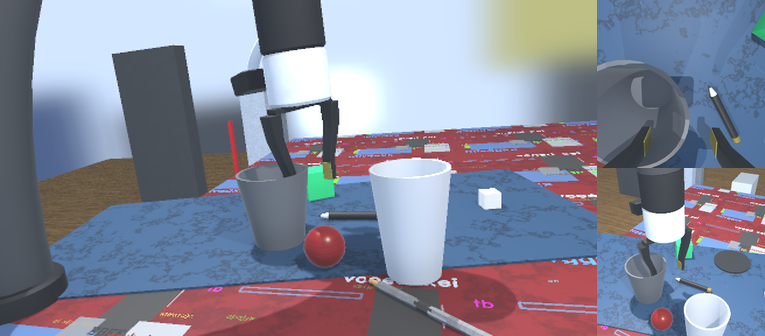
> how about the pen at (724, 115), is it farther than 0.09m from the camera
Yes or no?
Yes
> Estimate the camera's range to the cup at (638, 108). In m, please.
0.167
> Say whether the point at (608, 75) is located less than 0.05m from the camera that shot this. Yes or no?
No
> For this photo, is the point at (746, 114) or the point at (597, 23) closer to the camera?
point at (597, 23)
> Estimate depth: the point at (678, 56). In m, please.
0.166
